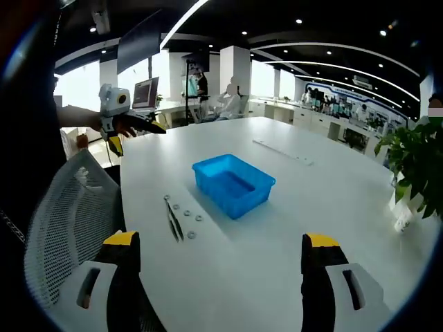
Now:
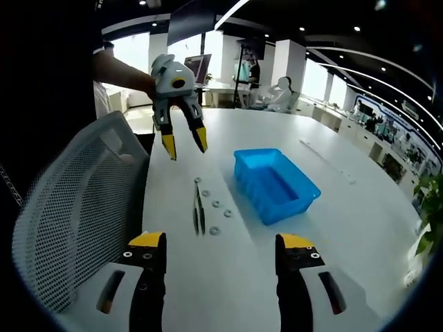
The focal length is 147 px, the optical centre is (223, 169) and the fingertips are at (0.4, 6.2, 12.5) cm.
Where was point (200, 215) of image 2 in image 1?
[175, 225]
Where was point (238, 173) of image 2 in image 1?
[199, 183]
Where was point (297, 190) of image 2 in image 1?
[255, 184]
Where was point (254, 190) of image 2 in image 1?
[216, 194]
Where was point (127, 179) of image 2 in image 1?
[105, 210]
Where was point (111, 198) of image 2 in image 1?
[97, 228]
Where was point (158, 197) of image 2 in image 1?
[137, 219]
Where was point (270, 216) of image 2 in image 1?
[234, 211]
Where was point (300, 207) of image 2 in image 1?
[259, 197]
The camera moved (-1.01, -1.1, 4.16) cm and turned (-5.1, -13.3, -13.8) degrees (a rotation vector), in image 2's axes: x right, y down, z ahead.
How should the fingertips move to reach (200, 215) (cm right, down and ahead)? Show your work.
Same point in image 1: (175, 225)
Lens distortion: too large to triangulate
Depth by eye: about 23.7 cm
Right of the camera: about -3.9 cm
Down from the camera: about 7.8 cm
From the fingertips = (right, down, depth) - fingertips = (-3.9, 7.8, 23.7) - (0.4, 6.2, 12.5) = (-4.3, 1.6, 11.2) cm
If I closed now, would that point be between the fingertips? no
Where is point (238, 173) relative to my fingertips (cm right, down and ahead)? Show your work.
Same point in image 1: (199, 183)
Lens distortion: small
Corrected for the turn = (199, 183) rotated by (5.1, 13.3, 13.8) degrees = (232, 168)
Disparity in x = 232 - 238 = -6 px, too small to triangulate
Depth by eye: about 31.3 cm
Right of the camera = (x - centre x) * depth / focal length = (238 - 223) * 31.3 / 147 = 3.2 cm
Down from the camera = (y - centre y) * depth / focal length = (173 - 169) * 31.3 / 147 = 0.9 cm
From the fingertips = (right, down, depth) - fingertips = (3.2, 0.9, 31.3) - (0.4, 6.2, 12.5) = (2.8, -5.3, 18.8) cm
If I closed now, would that point be between the fingertips? no
